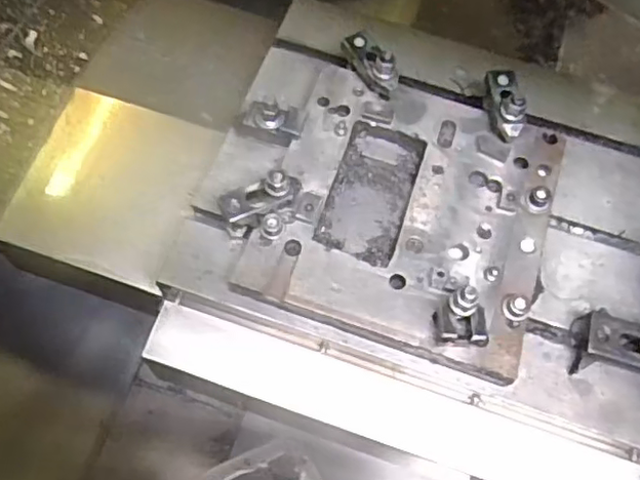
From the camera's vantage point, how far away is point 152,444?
1.098 metres

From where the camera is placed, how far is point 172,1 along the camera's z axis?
102.8 cm

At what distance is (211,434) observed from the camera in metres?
1.132

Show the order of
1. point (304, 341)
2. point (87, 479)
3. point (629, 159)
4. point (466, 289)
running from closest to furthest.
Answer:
point (466, 289) → point (304, 341) → point (629, 159) → point (87, 479)

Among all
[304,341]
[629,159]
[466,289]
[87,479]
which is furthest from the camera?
[87,479]

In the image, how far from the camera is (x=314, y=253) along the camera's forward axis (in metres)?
0.762

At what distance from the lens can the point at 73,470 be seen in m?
1.124

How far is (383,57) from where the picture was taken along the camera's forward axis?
2.704 ft

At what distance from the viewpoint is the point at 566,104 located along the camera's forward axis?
35.47 inches

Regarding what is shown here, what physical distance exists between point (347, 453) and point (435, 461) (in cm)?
12.7

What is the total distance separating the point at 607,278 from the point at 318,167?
1.278 ft

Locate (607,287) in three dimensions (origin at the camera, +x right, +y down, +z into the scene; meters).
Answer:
(0.357, 0.059, 0.791)

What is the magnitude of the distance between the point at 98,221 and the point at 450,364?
20.00 inches

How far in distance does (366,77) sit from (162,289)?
39.2 centimetres

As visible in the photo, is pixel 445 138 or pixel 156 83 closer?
pixel 445 138

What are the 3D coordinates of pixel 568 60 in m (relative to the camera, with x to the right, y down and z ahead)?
(0.515, -0.373, 1.321)

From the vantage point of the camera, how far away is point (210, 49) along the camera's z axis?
38.34 inches

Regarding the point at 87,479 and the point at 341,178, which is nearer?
the point at 341,178

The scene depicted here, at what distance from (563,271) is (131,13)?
75.8cm

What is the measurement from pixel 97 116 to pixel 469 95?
532 mm

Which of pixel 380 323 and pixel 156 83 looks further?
pixel 156 83

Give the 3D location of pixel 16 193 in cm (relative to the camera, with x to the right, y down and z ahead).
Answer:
(-41.4, -6.4, 87.3)

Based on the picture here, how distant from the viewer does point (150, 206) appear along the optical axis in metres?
0.890
